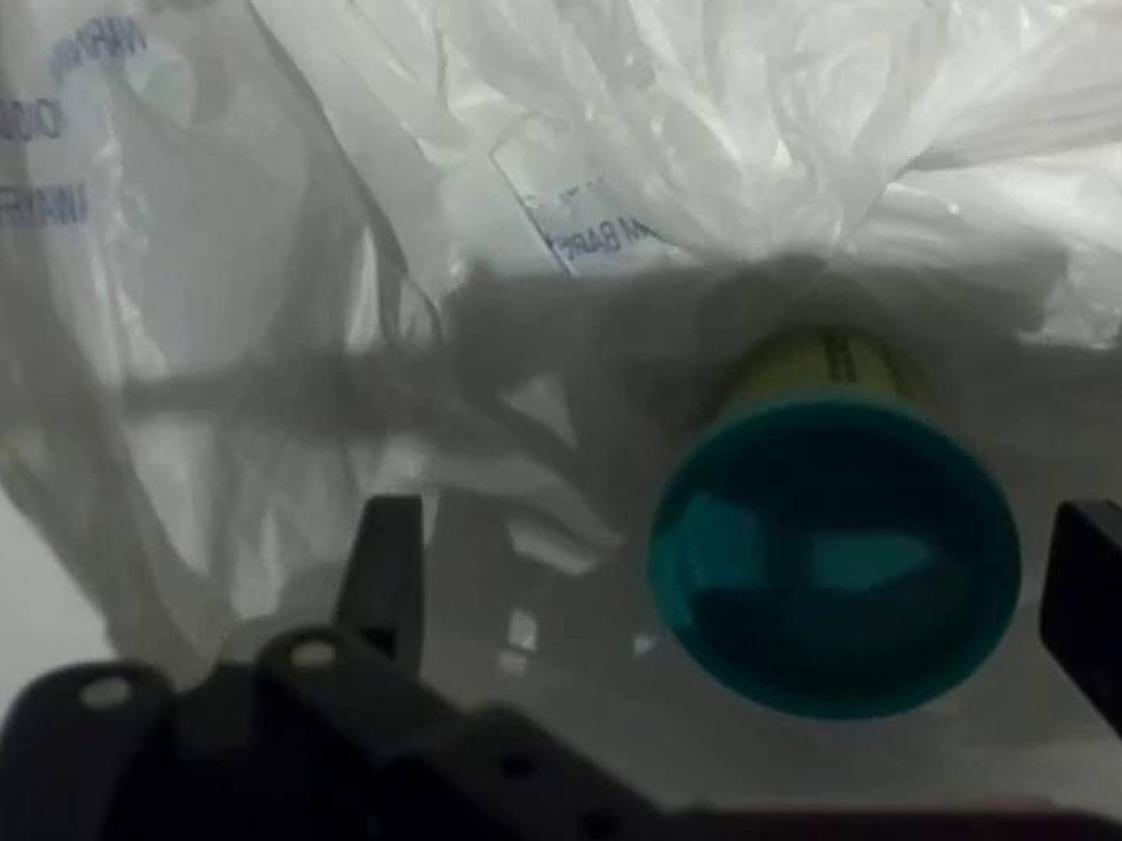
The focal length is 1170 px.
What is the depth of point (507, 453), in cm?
21.7
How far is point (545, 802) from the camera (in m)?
0.087
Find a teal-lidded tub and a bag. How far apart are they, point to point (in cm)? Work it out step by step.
Teal-lidded tub: pixel (836, 554), depth ≈ 17.0 cm
Bag: pixel (609, 102), depth ≈ 19.9 cm
Offset in the image plane ≈ 7.9 cm
Depth offset = 19.9 - 17.0 = 2.9 cm
Total distance = √(offset in the image plane² + depth offset²) = √(7.9² + 2.9²) = 8.4 cm
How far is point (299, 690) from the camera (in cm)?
10.9
